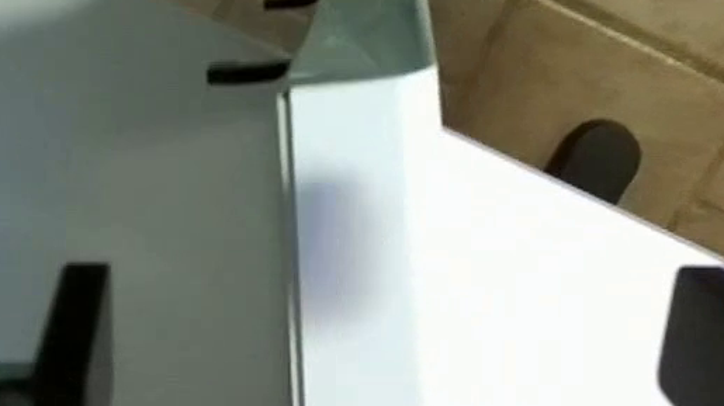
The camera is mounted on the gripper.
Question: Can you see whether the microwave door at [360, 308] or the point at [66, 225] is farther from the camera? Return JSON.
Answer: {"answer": "point at [66, 225]"}

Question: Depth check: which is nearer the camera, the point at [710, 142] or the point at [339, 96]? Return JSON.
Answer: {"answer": "point at [339, 96]"}

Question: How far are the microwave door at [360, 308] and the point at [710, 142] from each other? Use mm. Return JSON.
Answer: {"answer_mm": 1141}

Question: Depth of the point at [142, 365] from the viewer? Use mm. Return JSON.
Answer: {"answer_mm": 586}

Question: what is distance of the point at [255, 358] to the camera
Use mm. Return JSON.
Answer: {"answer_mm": 581}

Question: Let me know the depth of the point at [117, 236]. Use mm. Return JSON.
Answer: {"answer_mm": 559}

